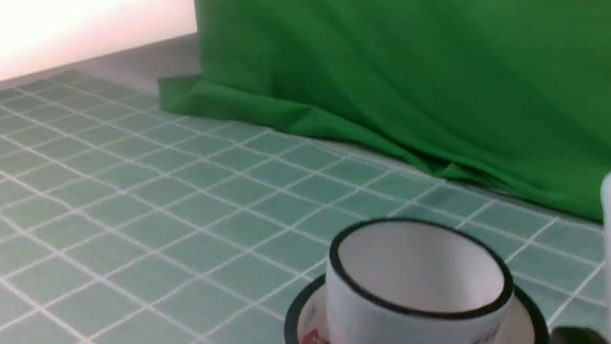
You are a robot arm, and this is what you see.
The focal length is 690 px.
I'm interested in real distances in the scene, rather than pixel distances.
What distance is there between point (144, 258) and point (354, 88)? 236 mm
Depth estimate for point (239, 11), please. 668 mm
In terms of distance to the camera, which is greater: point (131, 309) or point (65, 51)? Point (65, 51)
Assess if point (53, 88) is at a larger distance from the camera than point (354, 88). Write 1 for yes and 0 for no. 1
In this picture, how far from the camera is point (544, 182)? 486 mm
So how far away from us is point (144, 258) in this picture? 460 mm
